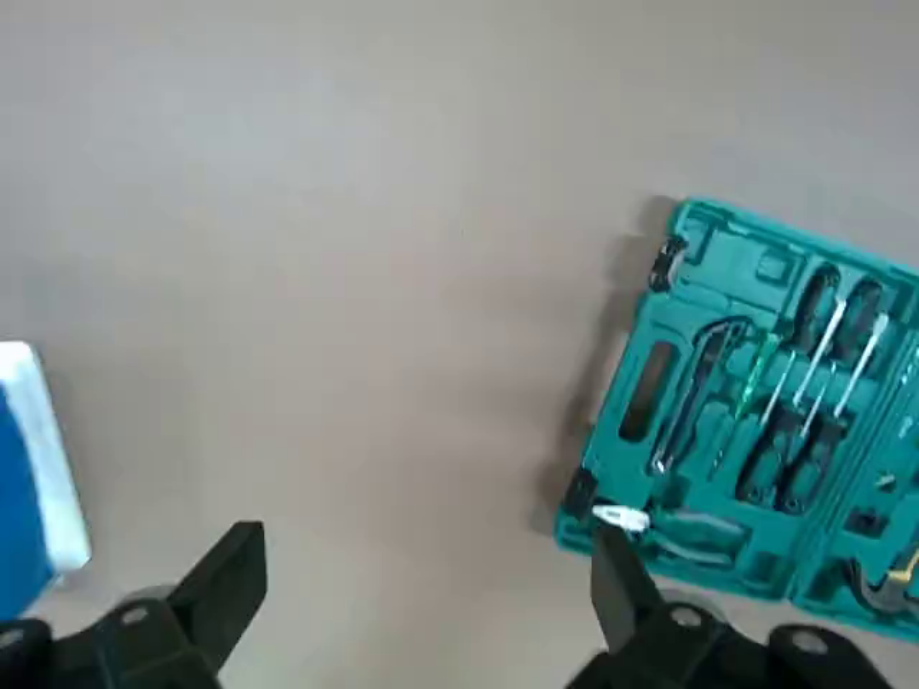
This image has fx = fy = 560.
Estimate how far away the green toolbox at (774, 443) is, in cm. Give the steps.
True size ~ 36.1 cm
Edges: (733, 591), (831, 241)
Size in the image = sqrt((831 - 733)**2 + (591 - 241)**2) = 363 px
Depth = focal length * true size / size in the image = 560 * 36.1 / 363 = 55.7 cm
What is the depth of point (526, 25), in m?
0.471
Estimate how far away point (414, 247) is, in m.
0.512
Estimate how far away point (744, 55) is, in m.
0.479
